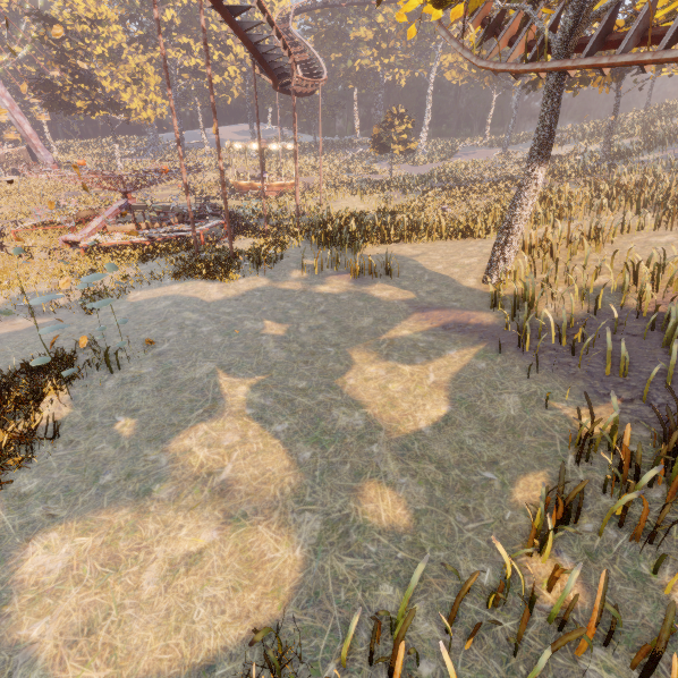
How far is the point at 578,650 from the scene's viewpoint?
13.2 feet

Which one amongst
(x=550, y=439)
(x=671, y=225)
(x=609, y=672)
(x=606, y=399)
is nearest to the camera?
(x=609, y=672)

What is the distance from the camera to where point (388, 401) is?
7.92 m

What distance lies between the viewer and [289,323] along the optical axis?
36.7ft

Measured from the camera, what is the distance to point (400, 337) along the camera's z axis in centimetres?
1044

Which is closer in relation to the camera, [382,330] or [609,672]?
[609,672]

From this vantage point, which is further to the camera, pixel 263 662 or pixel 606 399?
pixel 606 399

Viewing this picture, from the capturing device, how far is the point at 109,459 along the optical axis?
645 centimetres

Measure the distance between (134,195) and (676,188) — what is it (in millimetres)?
43588

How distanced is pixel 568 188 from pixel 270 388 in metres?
25.8

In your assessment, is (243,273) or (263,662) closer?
(263,662)

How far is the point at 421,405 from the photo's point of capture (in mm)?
7826

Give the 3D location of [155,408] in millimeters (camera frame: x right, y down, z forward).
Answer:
(-3819, 1446, 7637)

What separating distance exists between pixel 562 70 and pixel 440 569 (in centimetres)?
1184

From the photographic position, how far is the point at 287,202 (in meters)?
32.7

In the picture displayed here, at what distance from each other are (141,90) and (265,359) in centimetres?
5569

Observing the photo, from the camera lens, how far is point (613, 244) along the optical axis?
47.4 feet

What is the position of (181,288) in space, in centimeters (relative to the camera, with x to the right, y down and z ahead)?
(-595, -193, 1378)

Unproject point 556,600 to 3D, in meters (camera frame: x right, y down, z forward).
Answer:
(2.70, 3.24, 4.55)

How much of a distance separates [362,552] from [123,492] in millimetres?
3889

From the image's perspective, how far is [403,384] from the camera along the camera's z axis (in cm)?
845

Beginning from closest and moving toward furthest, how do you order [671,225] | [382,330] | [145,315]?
[382,330], [145,315], [671,225]

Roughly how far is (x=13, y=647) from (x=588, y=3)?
49.1 ft
